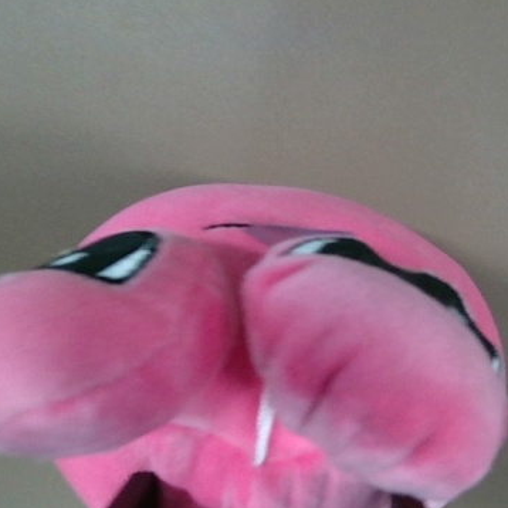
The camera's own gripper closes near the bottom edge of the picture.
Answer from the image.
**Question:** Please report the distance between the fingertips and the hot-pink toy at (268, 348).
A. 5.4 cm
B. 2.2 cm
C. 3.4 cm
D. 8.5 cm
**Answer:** D.

